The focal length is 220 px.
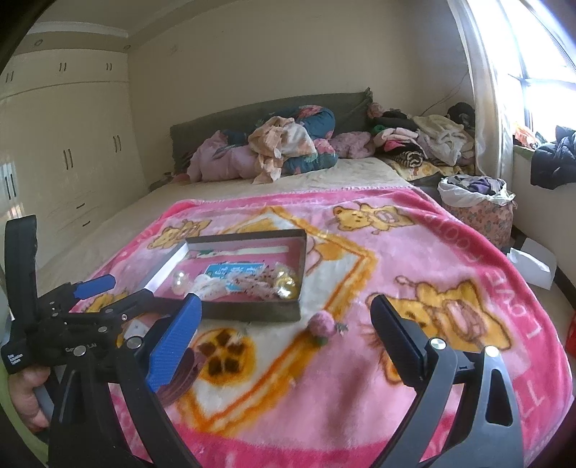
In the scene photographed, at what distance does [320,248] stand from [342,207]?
229 mm

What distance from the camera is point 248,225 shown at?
0.623 meters

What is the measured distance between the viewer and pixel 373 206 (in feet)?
2.033

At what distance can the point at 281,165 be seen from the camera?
49.26 inches

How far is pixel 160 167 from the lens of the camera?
248.6 cm

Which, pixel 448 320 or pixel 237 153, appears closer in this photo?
pixel 448 320

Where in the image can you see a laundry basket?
[479,205]

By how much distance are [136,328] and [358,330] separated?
1.095 feet

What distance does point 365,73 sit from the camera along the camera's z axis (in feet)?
5.557

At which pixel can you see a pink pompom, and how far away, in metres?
(321, 324), 0.243 metres

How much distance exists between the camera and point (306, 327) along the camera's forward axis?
0.903ft

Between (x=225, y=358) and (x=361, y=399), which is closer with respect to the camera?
(x=361, y=399)

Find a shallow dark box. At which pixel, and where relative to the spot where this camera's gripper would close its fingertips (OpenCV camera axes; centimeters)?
(252,309), offset (-4.7, 6.3, 15.8)

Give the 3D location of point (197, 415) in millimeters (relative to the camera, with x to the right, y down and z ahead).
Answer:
(-98, 199, 170)

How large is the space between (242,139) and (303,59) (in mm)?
1111

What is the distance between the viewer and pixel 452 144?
1.158 metres

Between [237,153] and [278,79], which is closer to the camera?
[237,153]

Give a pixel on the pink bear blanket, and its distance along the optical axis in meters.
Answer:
(414, 259), 0.362 meters

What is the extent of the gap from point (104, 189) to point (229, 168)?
6.030 feet

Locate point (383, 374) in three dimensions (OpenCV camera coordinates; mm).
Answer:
(102, 145, 182)

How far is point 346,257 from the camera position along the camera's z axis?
40.8 centimetres
